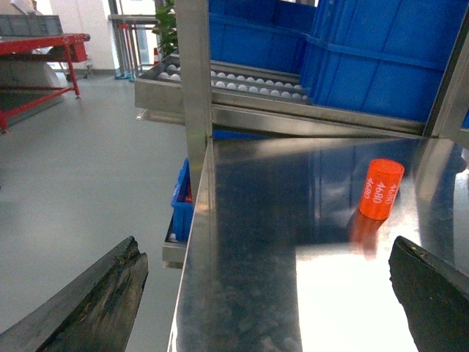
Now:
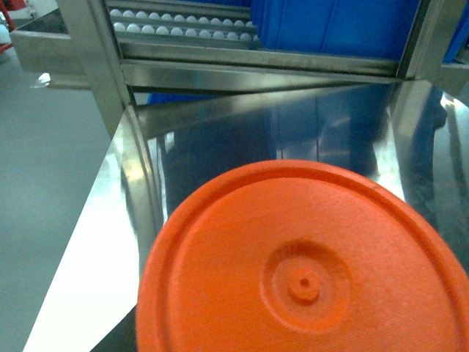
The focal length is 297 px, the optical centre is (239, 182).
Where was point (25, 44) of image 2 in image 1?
[143, 87]
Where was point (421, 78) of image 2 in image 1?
[444, 137]
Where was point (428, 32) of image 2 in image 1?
[449, 103]
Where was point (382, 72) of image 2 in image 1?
[411, 131]
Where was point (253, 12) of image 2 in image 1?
[302, 78]
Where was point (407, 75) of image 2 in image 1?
[432, 134]
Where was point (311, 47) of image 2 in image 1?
[353, 107]
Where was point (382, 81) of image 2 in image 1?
[411, 137]
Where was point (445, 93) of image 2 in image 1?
[464, 149]
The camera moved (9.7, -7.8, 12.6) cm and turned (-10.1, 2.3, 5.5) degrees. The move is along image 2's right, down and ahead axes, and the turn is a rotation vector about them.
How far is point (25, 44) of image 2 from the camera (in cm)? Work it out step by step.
Match in image 1: (143, 87)
Lens distortion: small
With the camera's turn undone = (143, 87) rotated by (10.1, -2.3, -5.5) degrees = (110, 35)
Disparity in x = 110 - 25 = 85 px
Pixels from centre = 110 - 239 = -129 px
Depth = (focal length × move right - pixels from centre × move ahead) / disparity = (297 × 9.7 - (-129) × 12.6) / 85 = (2880.9 - (-1625.4)) / 85 = 4506.3 / 85 = 53.0 cm
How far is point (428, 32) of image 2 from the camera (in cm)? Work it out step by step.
Match in image 1: (449, 103)
Lens distortion: small
With the camera's turn undone = (449, 103) rotated by (10.1, -2.3, -5.5) degrees = (434, 26)
Disparity in x = 434 - 428 = 6 px, too small to triangulate
Estimated depth ≈ 55.2 cm
